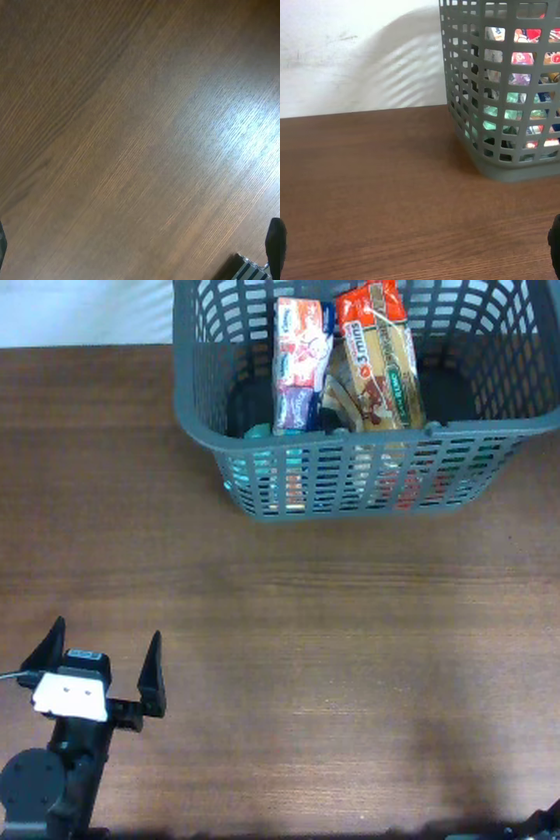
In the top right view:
I want to know the distance between the gripper fingertips and the container at column 551, row 159. No need to be exact. Don't use digits.
Answer: thirty-two centimetres
